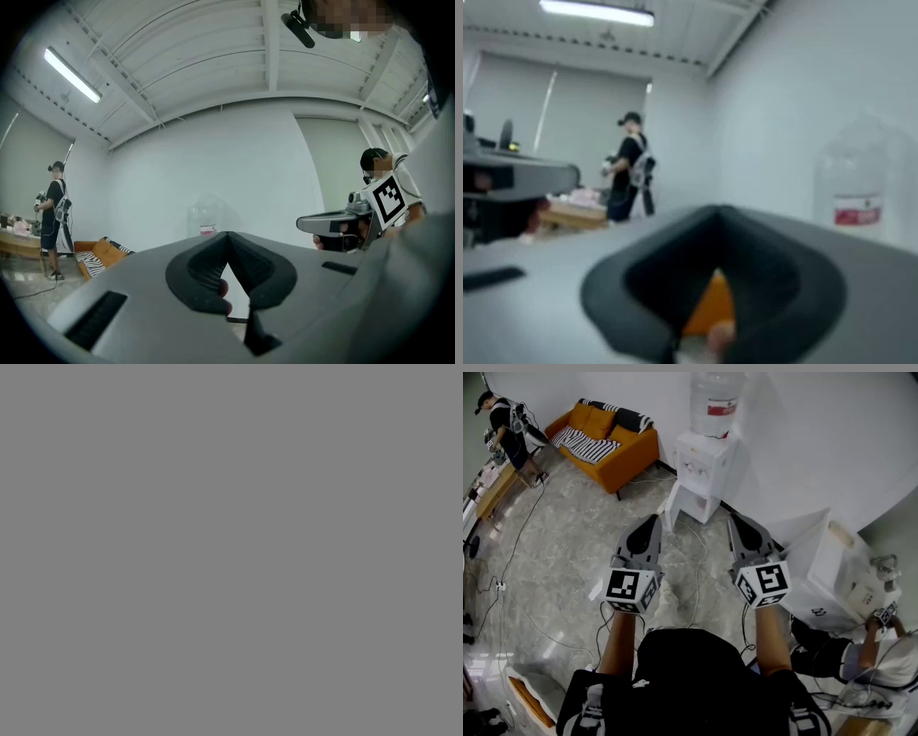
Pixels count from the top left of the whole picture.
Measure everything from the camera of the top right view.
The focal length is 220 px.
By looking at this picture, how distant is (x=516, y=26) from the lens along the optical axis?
2600mm

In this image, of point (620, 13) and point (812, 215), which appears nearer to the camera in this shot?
point (812, 215)

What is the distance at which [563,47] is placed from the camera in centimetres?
310.8

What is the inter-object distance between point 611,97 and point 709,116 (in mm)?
1746

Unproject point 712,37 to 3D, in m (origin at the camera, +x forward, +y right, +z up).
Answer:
(2.487, 0.265, 1.897)

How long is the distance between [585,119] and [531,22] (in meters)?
1.812

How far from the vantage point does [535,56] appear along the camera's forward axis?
3.157 metres

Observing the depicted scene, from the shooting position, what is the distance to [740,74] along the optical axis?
7.578 ft

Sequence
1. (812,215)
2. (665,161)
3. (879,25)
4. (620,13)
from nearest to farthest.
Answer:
1. (879,25)
2. (812,215)
3. (620,13)
4. (665,161)

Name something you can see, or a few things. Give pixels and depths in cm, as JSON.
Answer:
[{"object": "bottle", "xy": [866, 177], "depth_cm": 60.9}]

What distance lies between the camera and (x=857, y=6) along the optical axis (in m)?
0.653

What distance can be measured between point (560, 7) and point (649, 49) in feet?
5.619

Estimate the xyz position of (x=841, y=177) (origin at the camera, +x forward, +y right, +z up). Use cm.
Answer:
(65.7, 49.3, -1.6)

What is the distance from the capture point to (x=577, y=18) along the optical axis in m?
2.325

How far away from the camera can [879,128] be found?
60.3 cm

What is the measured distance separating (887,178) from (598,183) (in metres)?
3.712

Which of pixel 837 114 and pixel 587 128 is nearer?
pixel 837 114

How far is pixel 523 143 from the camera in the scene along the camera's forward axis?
3459mm
